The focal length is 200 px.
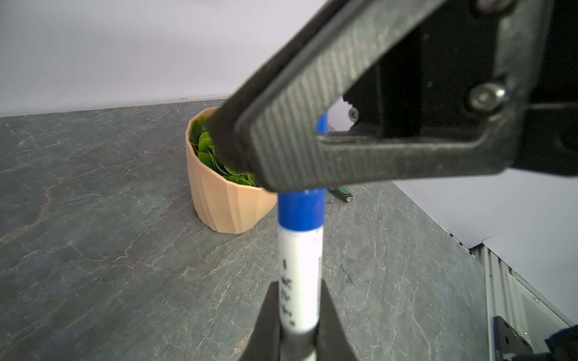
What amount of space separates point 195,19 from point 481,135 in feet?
1.58

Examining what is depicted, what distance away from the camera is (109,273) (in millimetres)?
215

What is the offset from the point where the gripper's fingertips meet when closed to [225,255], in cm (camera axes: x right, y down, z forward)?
(-8.9, 4.7, 17.8)

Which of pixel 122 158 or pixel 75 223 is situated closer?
pixel 75 223

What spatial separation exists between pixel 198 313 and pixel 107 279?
0.10m

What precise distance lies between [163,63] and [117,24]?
8.0cm

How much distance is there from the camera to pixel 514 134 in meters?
0.06

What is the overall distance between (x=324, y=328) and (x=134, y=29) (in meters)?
0.46

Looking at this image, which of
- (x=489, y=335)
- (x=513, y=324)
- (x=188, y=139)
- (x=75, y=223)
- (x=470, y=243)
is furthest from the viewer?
(x=470, y=243)

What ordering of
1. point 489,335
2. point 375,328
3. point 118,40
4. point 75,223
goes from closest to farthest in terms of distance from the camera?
1. point 75,223
2. point 375,328
3. point 118,40
4. point 489,335

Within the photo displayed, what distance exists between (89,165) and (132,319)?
0.20 m

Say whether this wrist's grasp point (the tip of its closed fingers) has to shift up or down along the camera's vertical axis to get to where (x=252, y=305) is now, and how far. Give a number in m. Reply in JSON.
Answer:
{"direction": "down", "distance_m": 0.095}

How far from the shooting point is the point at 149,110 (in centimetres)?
38.0

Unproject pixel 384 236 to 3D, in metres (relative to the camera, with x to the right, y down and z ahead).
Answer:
(0.191, 0.114, 0.424)

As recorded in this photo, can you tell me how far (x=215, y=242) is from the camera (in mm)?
278

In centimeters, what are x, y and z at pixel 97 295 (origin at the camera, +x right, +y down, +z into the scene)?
(-19.3, 11.0, 20.2)

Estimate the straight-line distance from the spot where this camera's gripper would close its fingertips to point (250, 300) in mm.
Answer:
189

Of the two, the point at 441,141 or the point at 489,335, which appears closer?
the point at 441,141

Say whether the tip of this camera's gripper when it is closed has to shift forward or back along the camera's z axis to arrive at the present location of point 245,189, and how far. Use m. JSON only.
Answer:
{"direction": "forward", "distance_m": 0.108}

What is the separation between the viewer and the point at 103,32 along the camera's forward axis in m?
0.31

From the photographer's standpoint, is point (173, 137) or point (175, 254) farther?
point (173, 137)

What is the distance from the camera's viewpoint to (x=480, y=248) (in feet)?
1.86

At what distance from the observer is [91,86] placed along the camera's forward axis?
0.33 meters

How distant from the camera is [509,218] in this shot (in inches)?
20.28

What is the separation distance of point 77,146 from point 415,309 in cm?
56.8

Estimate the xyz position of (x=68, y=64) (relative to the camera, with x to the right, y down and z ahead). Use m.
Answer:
(-0.332, -0.156, 0.300)

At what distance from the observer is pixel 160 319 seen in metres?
0.21
